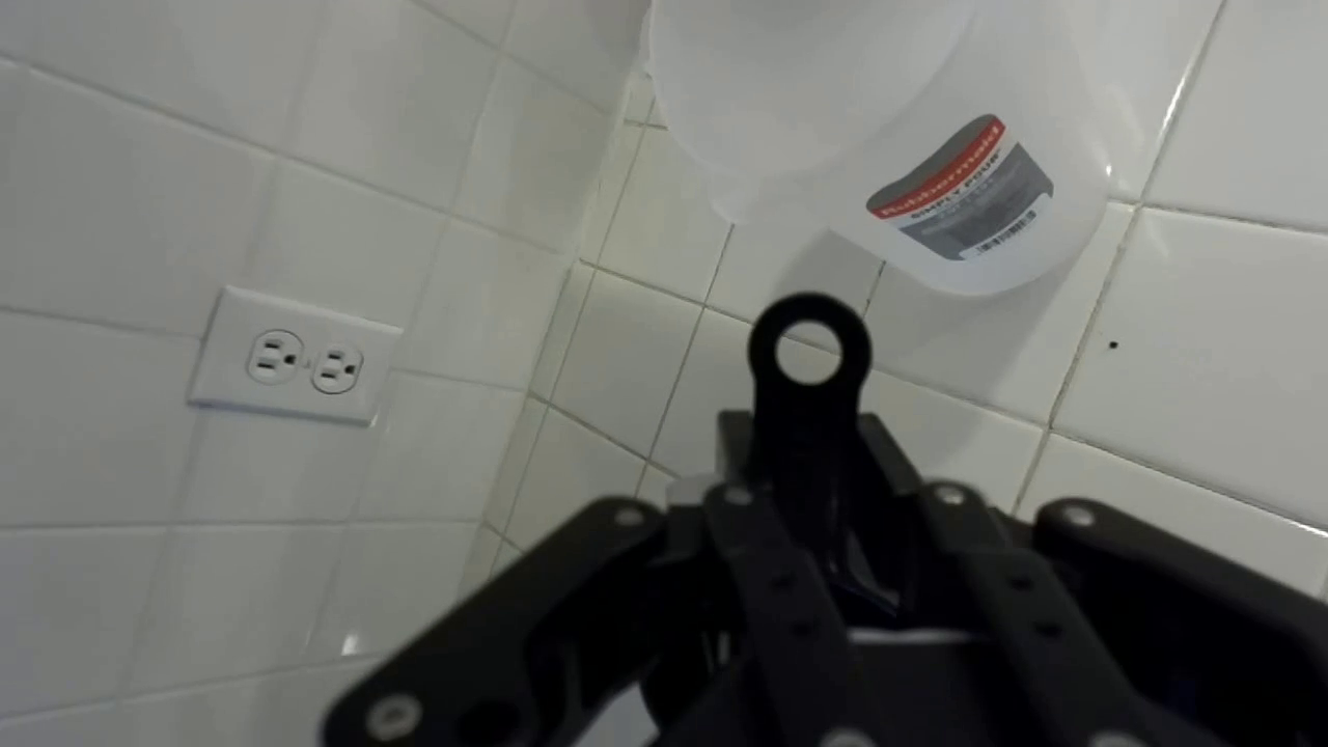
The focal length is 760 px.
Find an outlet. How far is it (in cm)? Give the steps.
Position in the image: (297, 359)
Endpoints: (205, 342), (383, 386)
Size in pixels = √((383 - 205)² + (386 - 342)²) = 183 px
True size ≈ 11.1 cm
Distance = focal length · true size / size in pixels = 760 · 11.1 / 183 = 46.1 cm
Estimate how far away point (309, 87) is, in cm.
42.4
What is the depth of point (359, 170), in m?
0.458
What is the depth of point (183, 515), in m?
0.444
